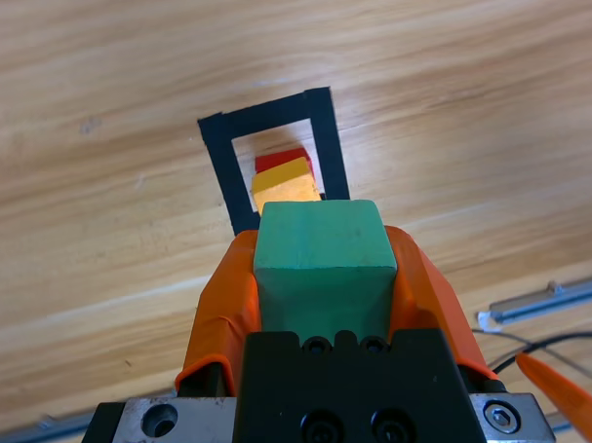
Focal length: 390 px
What depth does the camera see the green cube @ 323,252 at (mm)? No need to be exact. Number only.
111
What depth does the camera see the yellow cube @ 285,185 at (mm)? No need to be exact. Number only.
230
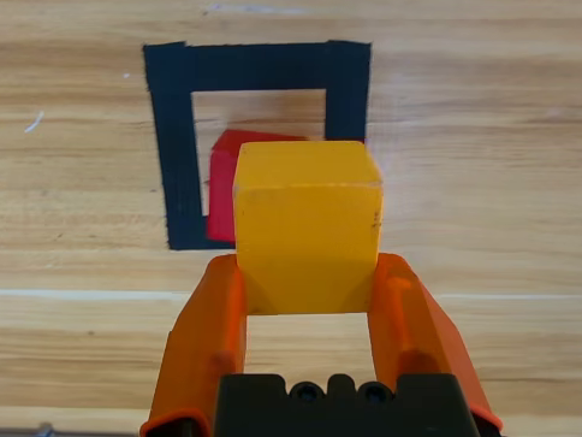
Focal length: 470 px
What depth does the camera see the yellow cube @ 307,225 at (mm)? No need to be exact. Number only.
129
What depth does the camera see the spot at 374,81 at (mm)? No need to be exact. Number only.
219
